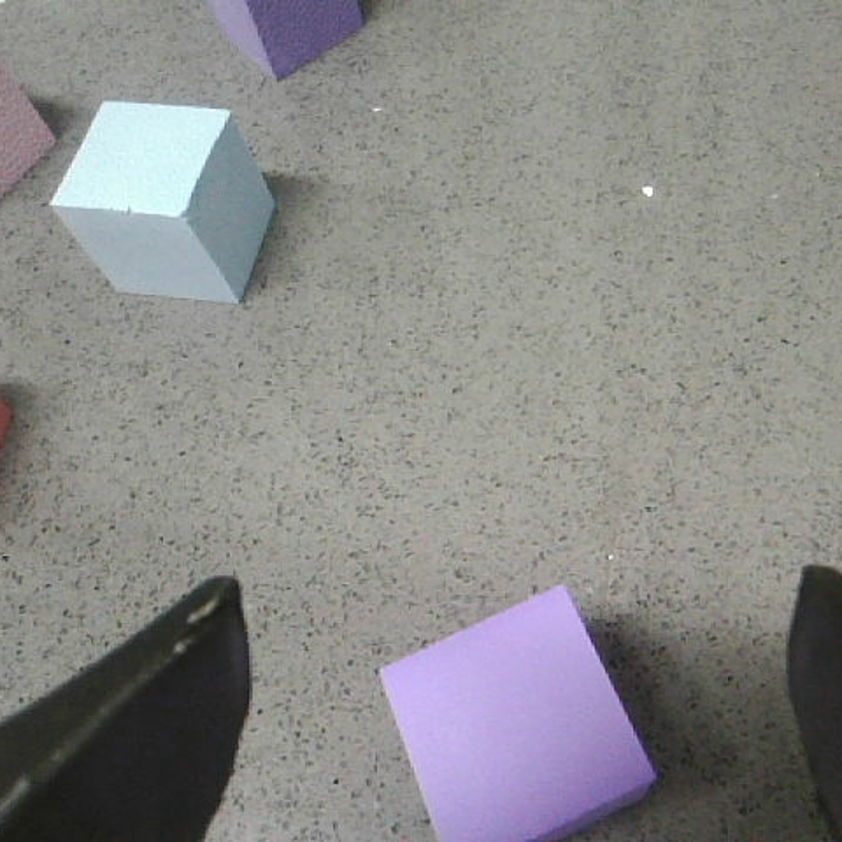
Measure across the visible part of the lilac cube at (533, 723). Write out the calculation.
Real size ≈ 6.0 cm
Edge pixels: (415, 779), (612, 686)
Apparent size = sqrt((612 - 415)^2 + (779 - 686)^2) = 218 px
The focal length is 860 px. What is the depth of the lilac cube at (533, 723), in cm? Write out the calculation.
Distance = focal length * real size / apparent size = 860 * 6.0 / 218 = 23.7 cm
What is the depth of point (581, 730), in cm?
24.4
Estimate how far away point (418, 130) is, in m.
0.444
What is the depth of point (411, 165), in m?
0.432
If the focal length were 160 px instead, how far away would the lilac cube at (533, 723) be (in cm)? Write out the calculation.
Distance = focal length * real size / apparent size = 160 * 6.0 / 218 = 4.4 cm
